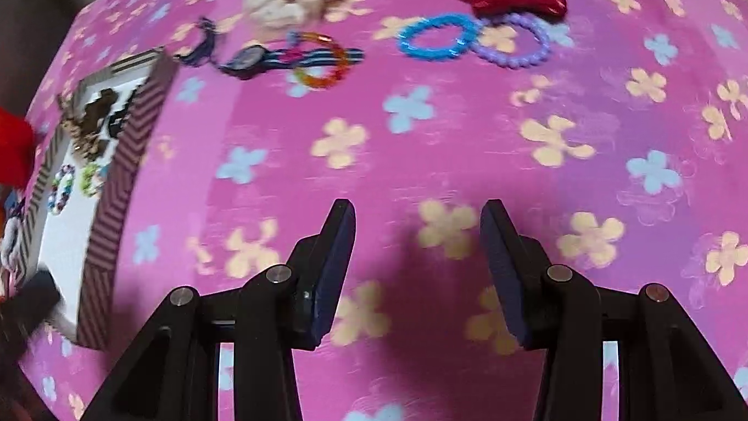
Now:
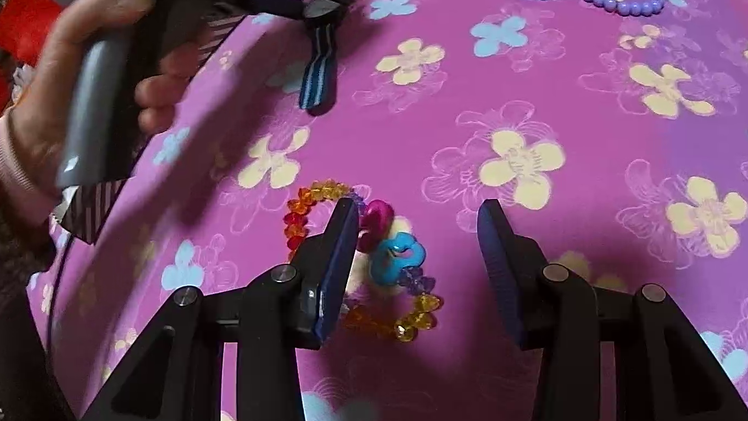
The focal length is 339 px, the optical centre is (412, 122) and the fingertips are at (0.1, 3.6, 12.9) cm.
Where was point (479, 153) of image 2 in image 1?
[413, 223]
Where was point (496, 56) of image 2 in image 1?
[410, 131]
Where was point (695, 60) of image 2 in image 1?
[578, 105]
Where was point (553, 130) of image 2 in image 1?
[466, 196]
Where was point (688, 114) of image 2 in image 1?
[572, 160]
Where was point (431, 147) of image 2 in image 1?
[378, 222]
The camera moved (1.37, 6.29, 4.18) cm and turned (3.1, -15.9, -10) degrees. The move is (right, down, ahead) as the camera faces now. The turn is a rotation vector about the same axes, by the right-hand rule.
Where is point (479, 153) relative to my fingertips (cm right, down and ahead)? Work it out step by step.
In image 1: (413, 223)
Lens distortion: small
Corrected for the turn = (413, 223) rotated by (-3.1, 15.9, 10) degrees = (489, 254)
Parallax in y = 254 - 153 = 101 px
Pixels from centre = 254 - 122 = 132 px
Depth = (focal length * move down - pixels from centre * move ahead) / parallax = (339 * 6.29 - 132 * 4.18) / 101 = (2132.31 - 551.76) / 101 = 1580.55 / 101 = 15.6 cm
Right of the camera = (x - centre x) * depth / focal length = (479 - 412) * 15.6 / 339 = 3.1 cm
Down from the camera = (y - centre y) * depth / focal length = (153 - 122) * 15.6 / 339 = 1.4 cm
From the fingertips = (right, down, depth) - fingertips = (3.1, 1.4, 15.6) - (0.1, 3.6, 12.9) = (3.0, -2.2, 2.7) cm
Between the fingers? no
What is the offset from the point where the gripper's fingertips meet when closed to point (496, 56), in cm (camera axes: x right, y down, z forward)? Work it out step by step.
In image 1: (410, 131)
Lens distortion: small
Corrected for the turn = (410, 131) rotated by (-3.1, 15.9, 10) degrees = (503, 158)
Parallax in y = 158 - 56 = 102 px
Pixels from centre = 158 - 122 = 36 px
Depth = (focal length * move down - pixels from centre * move ahead) / parallax = (339 * 6.29 - 36 * 4.18) / 102 = (2132.31 - 150.48) / 102 = 1981.83 / 102 = 19.4 cm
Right of the camera: about 5.0 cm
Down from the camera: about -3.9 cm
From the fingertips = (right, down, depth) - fingertips = (5.0, -3.9, 19.4) - (0.1, 3.6, 12.9) = (4.9, -7.5, 6.5) cm
Between the fingers? no
